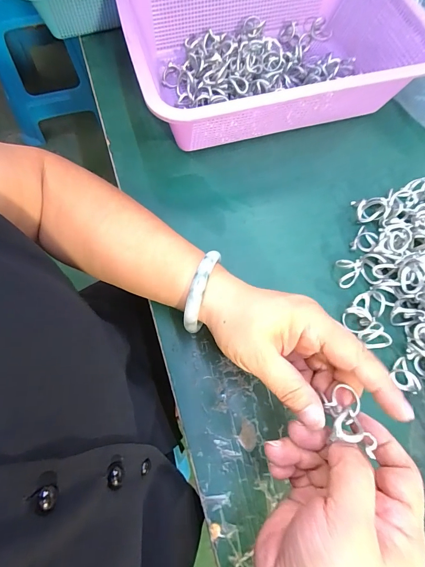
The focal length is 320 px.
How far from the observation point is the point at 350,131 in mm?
385

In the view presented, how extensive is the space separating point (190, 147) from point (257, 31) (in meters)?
0.190

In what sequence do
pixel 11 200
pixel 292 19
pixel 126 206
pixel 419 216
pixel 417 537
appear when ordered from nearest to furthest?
1. pixel 417 537
2. pixel 11 200
3. pixel 126 206
4. pixel 419 216
5. pixel 292 19

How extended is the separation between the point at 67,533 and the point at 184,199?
280mm

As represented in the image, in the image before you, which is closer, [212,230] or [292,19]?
[212,230]

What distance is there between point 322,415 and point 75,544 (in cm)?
15.0

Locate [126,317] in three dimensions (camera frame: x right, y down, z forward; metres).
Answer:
(-0.110, 0.041, 0.395)

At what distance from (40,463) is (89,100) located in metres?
1.244

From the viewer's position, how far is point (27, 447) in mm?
141

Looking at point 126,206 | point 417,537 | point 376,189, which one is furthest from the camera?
point 376,189

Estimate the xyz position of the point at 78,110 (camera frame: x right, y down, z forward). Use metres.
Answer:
(-0.493, -0.637, 1.098)

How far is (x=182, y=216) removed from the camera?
12.93 inches

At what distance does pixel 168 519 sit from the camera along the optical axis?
0.262 meters

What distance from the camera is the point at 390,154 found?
0.378 m

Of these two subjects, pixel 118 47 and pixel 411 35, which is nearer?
pixel 411 35

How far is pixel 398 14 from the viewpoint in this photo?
35.6cm

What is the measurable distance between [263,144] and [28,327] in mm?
313

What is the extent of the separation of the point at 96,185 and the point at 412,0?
0.392 metres

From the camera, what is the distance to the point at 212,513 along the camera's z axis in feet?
0.825

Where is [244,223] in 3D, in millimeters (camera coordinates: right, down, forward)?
(31, -64, 336)

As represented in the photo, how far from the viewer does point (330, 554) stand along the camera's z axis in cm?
16.5

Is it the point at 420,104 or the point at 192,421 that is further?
the point at 420,104

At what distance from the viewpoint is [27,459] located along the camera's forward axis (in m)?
0.139
